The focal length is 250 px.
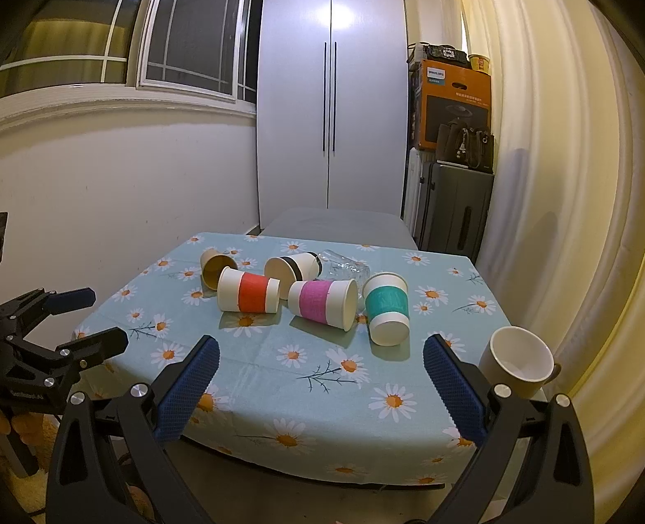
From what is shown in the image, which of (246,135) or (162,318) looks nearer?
(162,318)

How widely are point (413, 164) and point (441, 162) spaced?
1.207ft

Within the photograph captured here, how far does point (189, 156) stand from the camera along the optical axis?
0.979m

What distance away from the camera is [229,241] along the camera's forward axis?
661 millimetres

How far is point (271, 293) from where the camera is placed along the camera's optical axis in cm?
36.9

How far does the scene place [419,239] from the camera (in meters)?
1.301

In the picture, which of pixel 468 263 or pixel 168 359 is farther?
pixel 468 263

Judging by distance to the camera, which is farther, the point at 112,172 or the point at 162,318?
the point at 112,172

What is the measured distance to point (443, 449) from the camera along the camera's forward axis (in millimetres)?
193

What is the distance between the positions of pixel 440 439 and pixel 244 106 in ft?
5.795

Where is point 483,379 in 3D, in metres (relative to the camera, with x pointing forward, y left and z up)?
(0.071, -0.059, -0.042)

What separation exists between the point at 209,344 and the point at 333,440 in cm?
19.6

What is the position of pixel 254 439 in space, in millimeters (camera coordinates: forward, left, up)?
(232, 78, -204)

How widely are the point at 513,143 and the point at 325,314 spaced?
1.092m

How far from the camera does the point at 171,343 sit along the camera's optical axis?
1.030ft

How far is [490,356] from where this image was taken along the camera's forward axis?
0.733ft

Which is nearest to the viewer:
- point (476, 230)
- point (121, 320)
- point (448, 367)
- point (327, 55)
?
point (448, 367)

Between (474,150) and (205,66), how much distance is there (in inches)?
55.94

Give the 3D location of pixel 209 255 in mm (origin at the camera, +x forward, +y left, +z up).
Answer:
(435, 207, 12)

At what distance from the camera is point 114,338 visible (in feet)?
0.373

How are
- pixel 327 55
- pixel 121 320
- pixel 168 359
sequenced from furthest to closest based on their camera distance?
pixel 327 55 > pixel 121 320 > pixel 168 359

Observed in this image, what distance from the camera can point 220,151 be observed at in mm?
1225

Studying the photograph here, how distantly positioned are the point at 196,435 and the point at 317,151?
1.607 m
